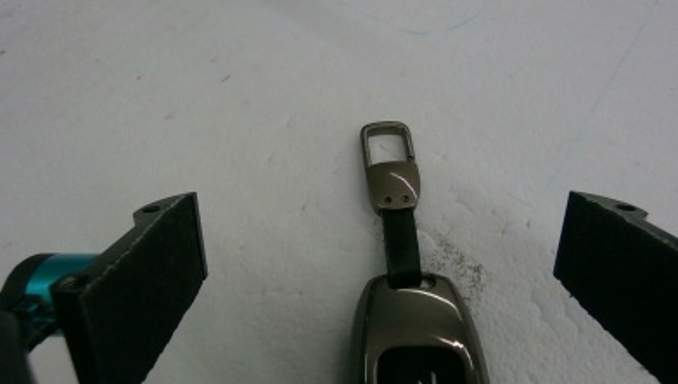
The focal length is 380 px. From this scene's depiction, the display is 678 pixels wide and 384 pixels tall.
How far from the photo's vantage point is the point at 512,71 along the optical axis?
0.179 m

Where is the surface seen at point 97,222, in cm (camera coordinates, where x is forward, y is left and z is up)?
(15.1, 9.8, -1.2)

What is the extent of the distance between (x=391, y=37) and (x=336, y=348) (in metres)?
0.149

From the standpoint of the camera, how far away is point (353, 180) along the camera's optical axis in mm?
156

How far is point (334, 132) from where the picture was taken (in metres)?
0.166

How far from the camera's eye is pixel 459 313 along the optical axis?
4.48 inches

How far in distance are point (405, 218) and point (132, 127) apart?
130mm

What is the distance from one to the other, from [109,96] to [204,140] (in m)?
0.058

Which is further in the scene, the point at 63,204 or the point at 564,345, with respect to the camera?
the point at 63,204

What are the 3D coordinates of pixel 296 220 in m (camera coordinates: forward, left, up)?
(0.148, 0.017, -0.011)

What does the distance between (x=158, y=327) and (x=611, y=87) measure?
204 mm

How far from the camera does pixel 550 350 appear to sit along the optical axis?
12.5cm

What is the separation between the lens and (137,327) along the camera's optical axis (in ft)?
0.217

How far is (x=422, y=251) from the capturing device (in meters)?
0.142

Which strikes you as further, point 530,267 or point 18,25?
point 18,25

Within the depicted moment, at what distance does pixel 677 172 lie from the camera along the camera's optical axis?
0.152 metres

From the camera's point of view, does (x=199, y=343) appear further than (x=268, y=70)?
No

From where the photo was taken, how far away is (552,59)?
0.594 feet

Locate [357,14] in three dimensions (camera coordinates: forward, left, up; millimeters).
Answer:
(200, -10, 95)

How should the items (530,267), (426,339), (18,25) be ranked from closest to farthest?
(426,339) < (530,267) < (18,25)

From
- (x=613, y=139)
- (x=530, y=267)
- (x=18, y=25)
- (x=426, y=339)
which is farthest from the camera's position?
(x=18, y=25)

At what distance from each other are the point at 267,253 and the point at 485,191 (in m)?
0.090

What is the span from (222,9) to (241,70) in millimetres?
47
